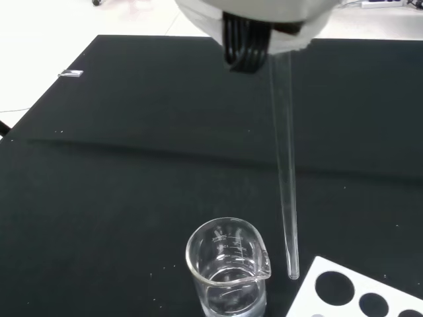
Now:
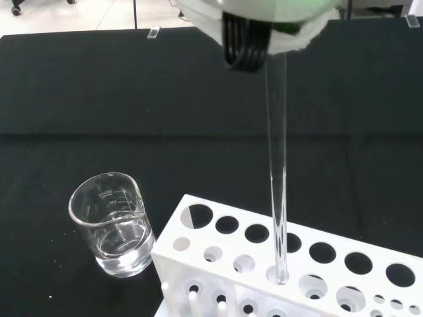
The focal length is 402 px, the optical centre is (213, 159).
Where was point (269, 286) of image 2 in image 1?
out of view
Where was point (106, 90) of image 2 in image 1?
[204, 106]
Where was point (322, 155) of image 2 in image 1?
out of view
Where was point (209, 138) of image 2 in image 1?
[320, 172]
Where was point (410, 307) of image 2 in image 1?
out of view
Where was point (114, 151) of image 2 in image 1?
[214, 176]
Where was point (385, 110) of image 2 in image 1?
out of view
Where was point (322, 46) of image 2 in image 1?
out of view
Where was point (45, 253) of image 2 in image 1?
[144, 288]
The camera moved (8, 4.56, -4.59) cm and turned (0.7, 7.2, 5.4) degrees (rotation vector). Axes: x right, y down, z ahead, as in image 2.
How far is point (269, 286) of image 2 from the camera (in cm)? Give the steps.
Same point in image 1: out of view, so can't triangulate
Depth by eye ~ 32.2 cm
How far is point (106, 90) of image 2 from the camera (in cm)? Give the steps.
Same point in image 1: (204, 106)
Lens distortion: small
Corrected for the turn = (204, 106) rotated by (-0.7, -7.2, -5.4) degrees = (148, 114)
Disparity in x = 148 - 106 = 42 px
Pixels from centre = 148 - 213 = -65 px
Depth = (focal length * move right - pixels from centre * move ahead) / disparity = (402 * 8 - (-65) * (-4.59)) / 42 = (3216 - 298.35) / 42 = 2917.65 / 42 = 69.5 cm
